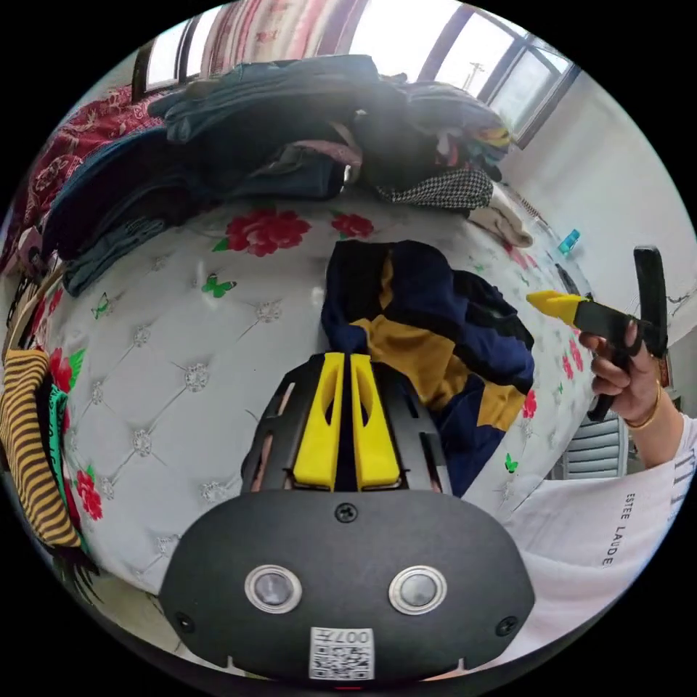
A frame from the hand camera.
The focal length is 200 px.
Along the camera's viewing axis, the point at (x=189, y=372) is 8.3 inches out.
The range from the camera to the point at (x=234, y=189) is 10.4 inches.
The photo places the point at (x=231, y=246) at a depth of 11.3 inches.
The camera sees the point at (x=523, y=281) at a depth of 18.8 inches.
